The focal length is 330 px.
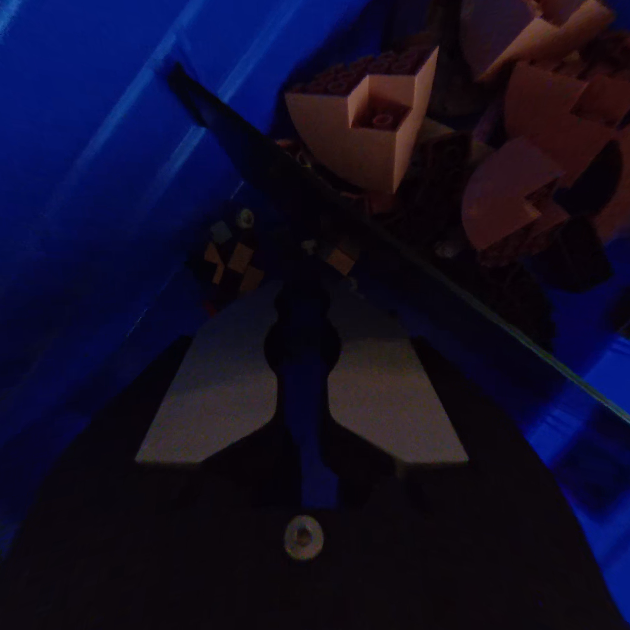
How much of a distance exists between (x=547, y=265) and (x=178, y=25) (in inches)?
6.51

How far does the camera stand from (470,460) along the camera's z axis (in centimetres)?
6.5

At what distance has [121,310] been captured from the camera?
0.125 meters

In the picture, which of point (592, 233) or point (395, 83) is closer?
point (395, 83)

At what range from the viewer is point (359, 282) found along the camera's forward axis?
15.2cm

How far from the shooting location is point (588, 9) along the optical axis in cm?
11.3

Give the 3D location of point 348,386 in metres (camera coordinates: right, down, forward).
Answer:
(0.008, 0.017, 0.080)

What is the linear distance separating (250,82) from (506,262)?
118 millimetres

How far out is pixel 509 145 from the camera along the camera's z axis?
12.8cm

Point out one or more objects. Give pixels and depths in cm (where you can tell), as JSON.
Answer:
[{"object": "thin divider", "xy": [512, 350]}, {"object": "dim blue bin", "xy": [81, 125], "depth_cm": 6.1}]

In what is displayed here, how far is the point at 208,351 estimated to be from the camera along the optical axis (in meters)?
0.088

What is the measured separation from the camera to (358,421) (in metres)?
0.072

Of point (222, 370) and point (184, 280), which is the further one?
point (184, 280)

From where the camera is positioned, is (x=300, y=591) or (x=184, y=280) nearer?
(x=300, y=591)

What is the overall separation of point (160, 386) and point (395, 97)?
0.115 m

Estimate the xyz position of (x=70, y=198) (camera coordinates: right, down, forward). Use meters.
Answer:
(-0.053, -0.025, 0.069)

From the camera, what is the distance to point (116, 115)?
6.5 cm

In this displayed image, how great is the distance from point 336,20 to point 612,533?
0.684 feet
